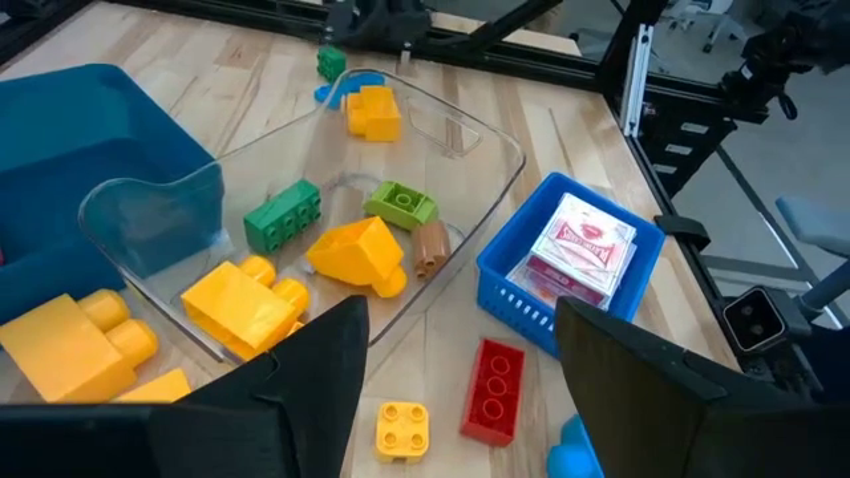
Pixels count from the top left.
Question: Is the small blue tray at pixel <506, 300> to the right or left of the gripper in the image?
Answer: Right

Question: So in this shot, is the green brick at pixel <282, 218> right or left of the small blue tray at pixel <506, 300>?
Answer: Left

Question: in the photo, does the green brick at pixel <282, 218> have to go down or up to get to the small blue tray at pixel <506, 300>?
Answer: Down

